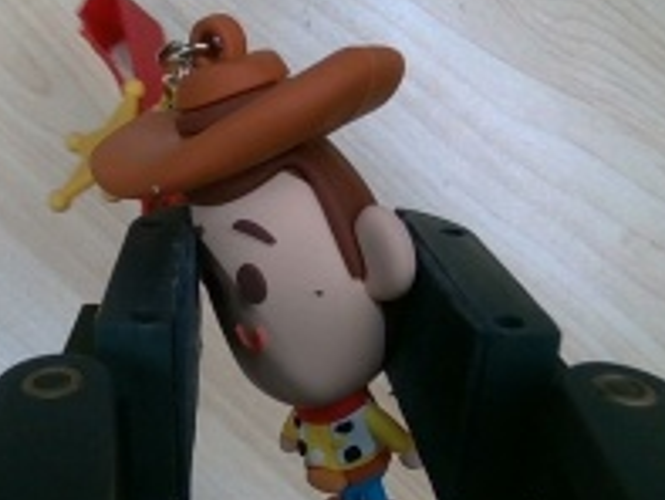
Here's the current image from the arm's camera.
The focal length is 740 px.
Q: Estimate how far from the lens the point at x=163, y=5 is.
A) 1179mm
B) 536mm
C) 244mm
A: C
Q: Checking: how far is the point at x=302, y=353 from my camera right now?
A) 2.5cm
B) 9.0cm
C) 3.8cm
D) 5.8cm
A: B
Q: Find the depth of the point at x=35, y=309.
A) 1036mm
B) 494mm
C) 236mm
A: C
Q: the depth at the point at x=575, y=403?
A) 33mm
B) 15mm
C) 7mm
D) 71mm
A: D
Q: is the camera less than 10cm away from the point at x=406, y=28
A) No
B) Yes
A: A
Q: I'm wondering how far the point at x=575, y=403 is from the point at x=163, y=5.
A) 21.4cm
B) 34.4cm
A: A
